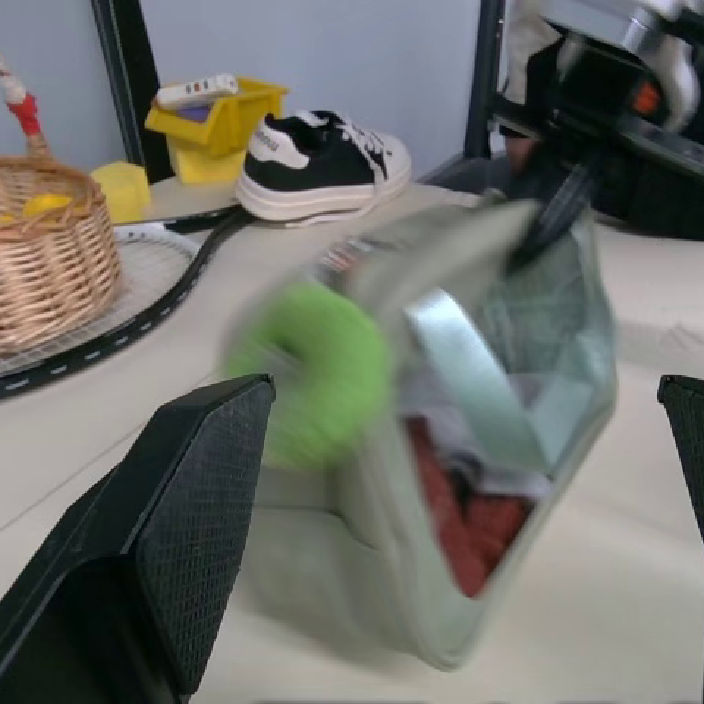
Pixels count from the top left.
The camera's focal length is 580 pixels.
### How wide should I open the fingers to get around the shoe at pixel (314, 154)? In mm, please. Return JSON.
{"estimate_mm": 136}

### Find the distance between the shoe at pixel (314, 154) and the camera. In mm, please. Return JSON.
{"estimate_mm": 672}

